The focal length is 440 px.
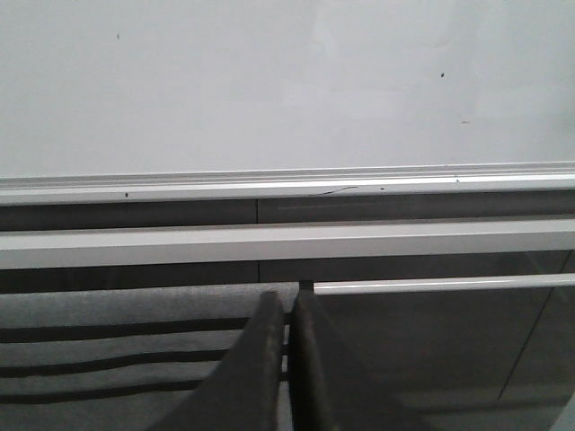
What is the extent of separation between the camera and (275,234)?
31.6 centimetres

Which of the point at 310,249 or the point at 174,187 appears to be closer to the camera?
the point at 174,187

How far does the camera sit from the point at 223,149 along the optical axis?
27.7cm

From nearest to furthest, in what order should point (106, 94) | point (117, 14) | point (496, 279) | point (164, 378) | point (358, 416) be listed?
point (358, 416)
point (117, 14)
point (106, 94)
point (496, 279)
point (164, 378)

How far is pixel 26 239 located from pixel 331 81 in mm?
237

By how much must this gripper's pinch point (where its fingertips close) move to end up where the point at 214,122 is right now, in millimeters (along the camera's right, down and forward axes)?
(-44, -78, 150)

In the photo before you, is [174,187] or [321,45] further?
[174,187]

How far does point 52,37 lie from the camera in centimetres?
23.6

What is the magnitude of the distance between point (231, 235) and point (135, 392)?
0.660ft

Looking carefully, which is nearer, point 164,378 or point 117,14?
point 117,14

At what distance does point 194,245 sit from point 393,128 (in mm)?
156

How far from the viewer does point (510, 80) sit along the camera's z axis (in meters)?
0.26

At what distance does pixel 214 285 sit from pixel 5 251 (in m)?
0.14

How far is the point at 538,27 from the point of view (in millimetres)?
244

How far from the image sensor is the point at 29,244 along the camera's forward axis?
1.016 ft

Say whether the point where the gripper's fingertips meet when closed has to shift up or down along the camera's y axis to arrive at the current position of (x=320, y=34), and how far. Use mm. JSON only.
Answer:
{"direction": "up", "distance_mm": 121}

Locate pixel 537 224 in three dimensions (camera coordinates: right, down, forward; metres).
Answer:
(0.180, 0.020, 0.322)

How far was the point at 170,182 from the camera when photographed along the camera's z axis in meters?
0.29

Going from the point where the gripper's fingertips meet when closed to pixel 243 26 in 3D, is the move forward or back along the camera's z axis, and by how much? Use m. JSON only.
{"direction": "forward", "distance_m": 0.120}

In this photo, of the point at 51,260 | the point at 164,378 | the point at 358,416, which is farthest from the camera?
the point at 164,378

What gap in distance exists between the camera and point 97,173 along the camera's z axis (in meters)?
0.28

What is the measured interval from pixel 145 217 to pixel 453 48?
0.22m

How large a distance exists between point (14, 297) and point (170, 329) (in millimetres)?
119

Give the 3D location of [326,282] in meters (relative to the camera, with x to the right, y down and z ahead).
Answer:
(0.031, 0.068, 0.355)

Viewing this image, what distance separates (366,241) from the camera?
317mm

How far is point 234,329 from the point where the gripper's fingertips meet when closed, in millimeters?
265

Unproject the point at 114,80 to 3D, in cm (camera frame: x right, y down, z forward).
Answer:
(-9.7, -6.6, 25.0)
